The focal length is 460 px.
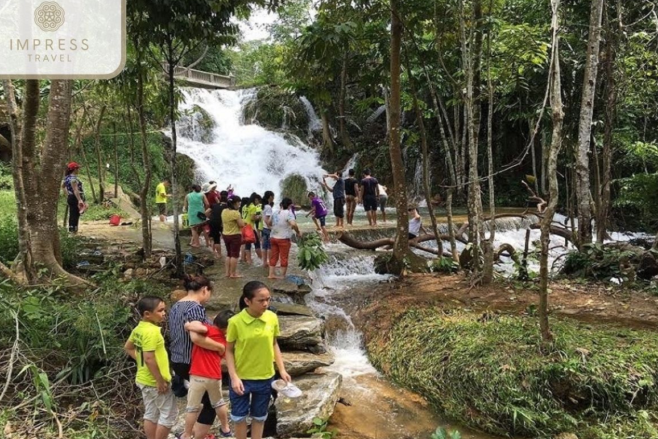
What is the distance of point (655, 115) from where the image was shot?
444 inches

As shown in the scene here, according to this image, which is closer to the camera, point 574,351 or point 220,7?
point 574,351

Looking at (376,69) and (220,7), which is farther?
(376,69)

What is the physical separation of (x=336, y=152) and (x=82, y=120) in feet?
34.9

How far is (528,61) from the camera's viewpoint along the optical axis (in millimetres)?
8338

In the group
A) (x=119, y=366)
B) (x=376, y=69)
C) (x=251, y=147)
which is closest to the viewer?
(x=119, y=366)

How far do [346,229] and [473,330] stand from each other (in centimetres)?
611

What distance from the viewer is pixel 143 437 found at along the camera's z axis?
3762 mm

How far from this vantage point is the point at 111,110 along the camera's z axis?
14.3 meters

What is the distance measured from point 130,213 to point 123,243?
256 inches

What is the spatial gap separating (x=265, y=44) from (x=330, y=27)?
80.5ft

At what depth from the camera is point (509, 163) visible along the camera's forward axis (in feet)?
63.8

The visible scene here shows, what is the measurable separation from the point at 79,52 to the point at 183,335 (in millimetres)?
2246

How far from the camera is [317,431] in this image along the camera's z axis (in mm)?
4017

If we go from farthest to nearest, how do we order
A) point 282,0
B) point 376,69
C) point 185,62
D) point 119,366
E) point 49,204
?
1. point 185,62
2. point 376,69
3. point 282,0
4. point 49,204
5. point 119,366

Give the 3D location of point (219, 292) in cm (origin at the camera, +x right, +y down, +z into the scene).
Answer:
(-157, 105, 661)

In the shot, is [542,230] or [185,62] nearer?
[542,230]

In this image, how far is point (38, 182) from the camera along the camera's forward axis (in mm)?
5568

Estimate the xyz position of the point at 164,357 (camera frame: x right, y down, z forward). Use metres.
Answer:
(-1.19, 0.99, 3.32)

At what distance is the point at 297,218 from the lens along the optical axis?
1531 centimetres

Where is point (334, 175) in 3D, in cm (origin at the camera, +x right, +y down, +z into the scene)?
(13, -111, 1167)

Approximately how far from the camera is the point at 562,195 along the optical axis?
1788cm

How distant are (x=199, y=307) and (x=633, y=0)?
9.15 meters
